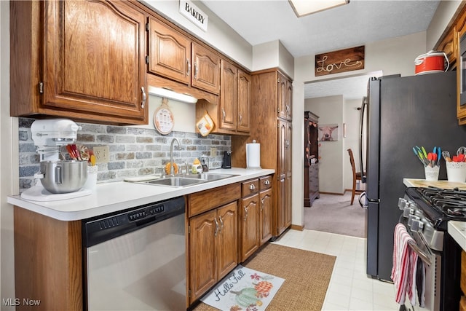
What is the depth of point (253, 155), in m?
2.920
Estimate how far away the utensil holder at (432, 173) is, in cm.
182.7
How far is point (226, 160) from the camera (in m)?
3.020
